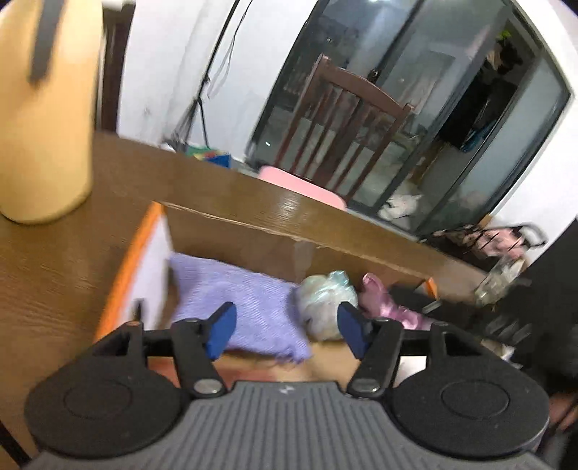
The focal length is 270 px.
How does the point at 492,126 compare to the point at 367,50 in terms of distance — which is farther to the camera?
the point at 492,126

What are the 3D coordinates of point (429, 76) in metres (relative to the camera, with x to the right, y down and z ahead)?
(0.994, -1.165, 1.445)

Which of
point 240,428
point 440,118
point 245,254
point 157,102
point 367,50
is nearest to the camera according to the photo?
point 240,428

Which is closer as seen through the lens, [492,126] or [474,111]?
[492,126]

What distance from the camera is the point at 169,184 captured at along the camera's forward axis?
0.335 metres

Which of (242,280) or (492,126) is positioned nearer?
(242,280)

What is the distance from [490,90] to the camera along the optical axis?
5.828ft

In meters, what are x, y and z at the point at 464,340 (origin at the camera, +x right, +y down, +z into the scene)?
(0.064, 0.035, 0.078)

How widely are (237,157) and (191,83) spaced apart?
620 mm

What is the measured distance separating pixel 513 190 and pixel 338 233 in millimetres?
2584

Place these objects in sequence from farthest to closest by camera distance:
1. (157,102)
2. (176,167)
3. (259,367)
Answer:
(157,102) > (176,167) > (259,367)

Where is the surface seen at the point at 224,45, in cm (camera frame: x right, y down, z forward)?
(-36.1, -110.7, 119.9)

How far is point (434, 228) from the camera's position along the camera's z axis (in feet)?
7.752

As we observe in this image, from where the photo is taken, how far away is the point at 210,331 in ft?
0.317

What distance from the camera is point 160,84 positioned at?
3.803 feet

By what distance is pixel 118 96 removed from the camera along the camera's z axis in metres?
0.671

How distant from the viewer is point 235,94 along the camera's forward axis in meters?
1.453

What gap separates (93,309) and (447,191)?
2.584m

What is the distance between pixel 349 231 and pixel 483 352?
0.387 meters

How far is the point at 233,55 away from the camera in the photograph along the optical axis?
1.269 m

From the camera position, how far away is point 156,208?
20.6 cm

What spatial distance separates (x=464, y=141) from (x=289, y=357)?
297.7 centimetres

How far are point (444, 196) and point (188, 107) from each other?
220.5 centimetres
